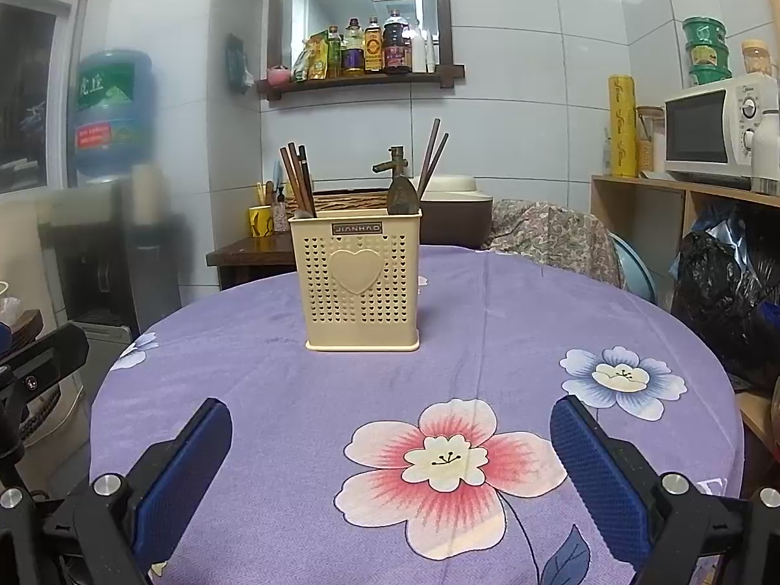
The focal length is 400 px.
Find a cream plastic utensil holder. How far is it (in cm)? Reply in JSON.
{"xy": [355, 258], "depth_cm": 41.9}
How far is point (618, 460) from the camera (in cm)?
7.4
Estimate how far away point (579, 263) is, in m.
0.980
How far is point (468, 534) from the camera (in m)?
0.202
